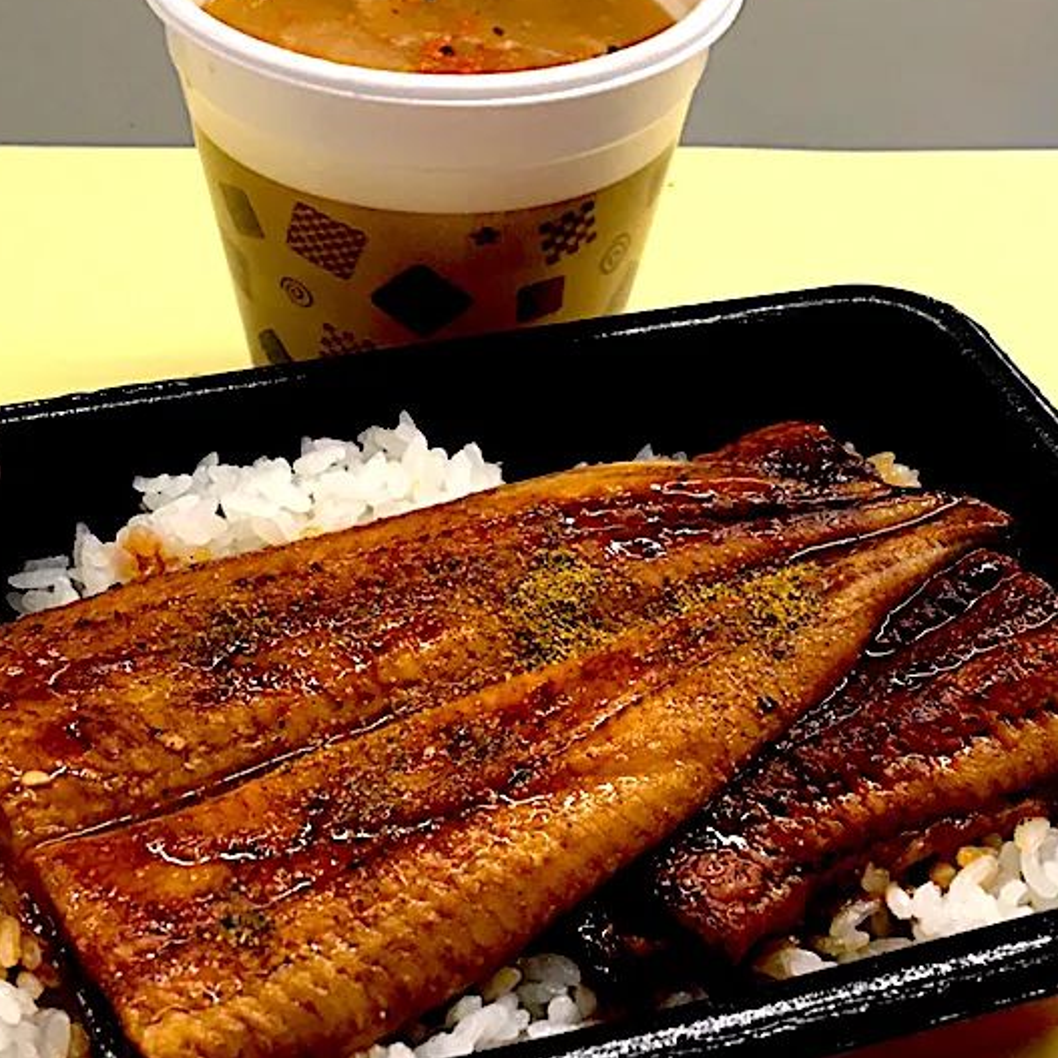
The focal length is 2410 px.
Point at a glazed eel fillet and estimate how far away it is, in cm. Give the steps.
Position in the image: (416, 739)
Edge pixels: (31, 892), (986, 506)
Size in the image = √((986 - 31)² + (892 - 506)²) = 1030 px
Actual size ≈ 13.9 cm
Depth = focal length × actual size / size in the image = 2410 × 13.9 / 1030 = 32.5 cm
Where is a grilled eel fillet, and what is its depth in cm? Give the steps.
Position in the image: (462, 816)
Edge pixels: (117, 1008), (1000, 518)
Size in the image = √((1000 - 117)² + (1008 - 518)²) = 1010 px
Actual size ≈ 13.1 cm
Depth = focal length × actual size / size in the image = 2410 × 13.1 / 1010 = 31.3 cm
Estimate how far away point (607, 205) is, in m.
0.40
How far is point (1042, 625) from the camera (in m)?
0.35
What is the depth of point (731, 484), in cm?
36.3
